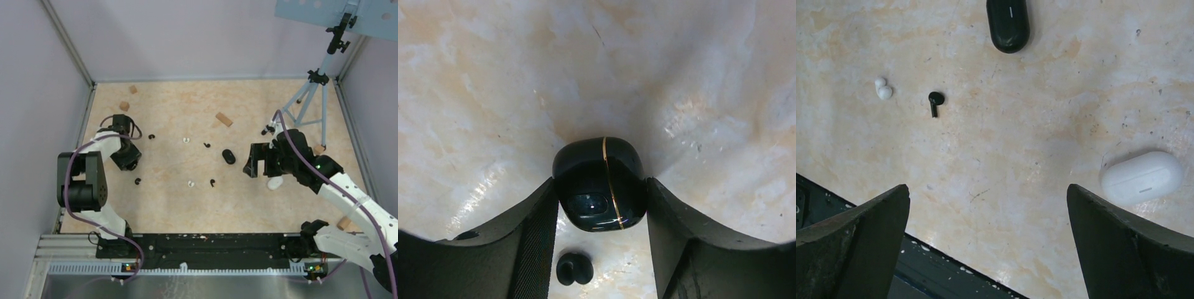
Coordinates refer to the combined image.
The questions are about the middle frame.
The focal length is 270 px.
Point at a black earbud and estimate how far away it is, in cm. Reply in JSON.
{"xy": [575, 268], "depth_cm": 17.9}
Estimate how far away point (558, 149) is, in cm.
14.3
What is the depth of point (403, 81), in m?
0.126
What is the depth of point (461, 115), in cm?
13.4
